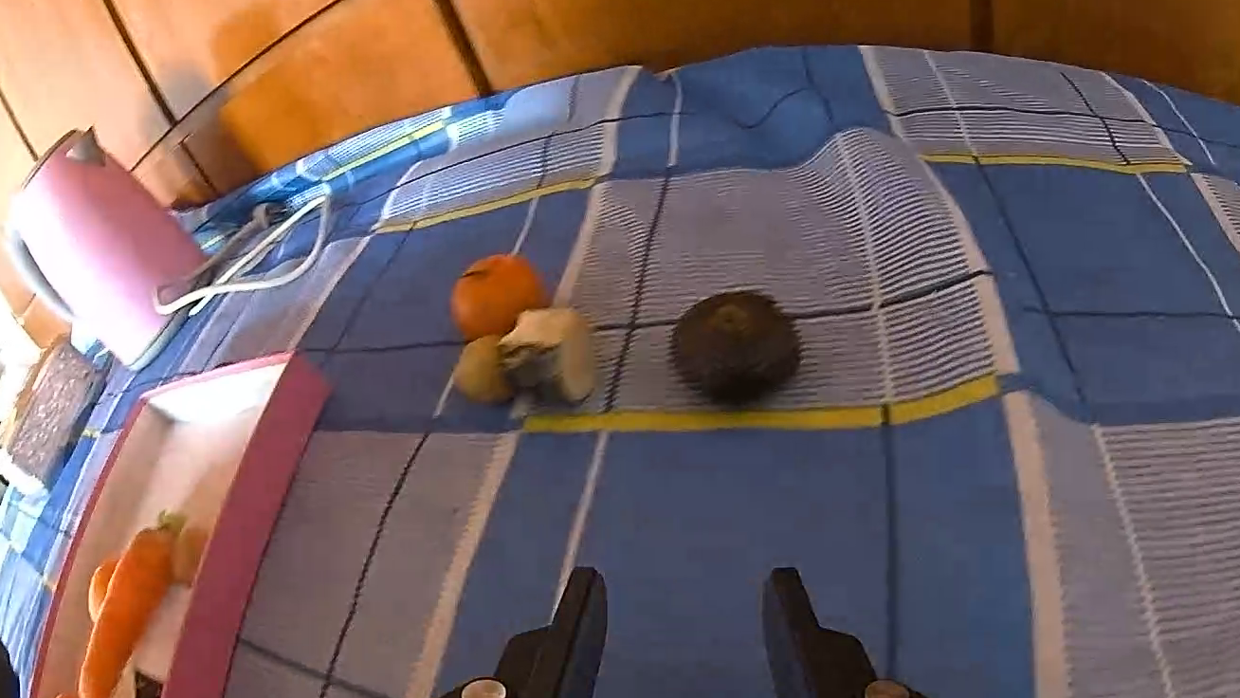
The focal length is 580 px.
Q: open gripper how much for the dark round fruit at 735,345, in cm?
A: Probably around 4.0 cm.
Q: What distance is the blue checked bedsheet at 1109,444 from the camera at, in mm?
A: About 148 mm.
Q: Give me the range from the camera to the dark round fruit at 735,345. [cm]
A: Around 18.3 cm.
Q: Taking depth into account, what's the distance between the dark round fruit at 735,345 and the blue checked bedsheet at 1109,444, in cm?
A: ~12.7 cm
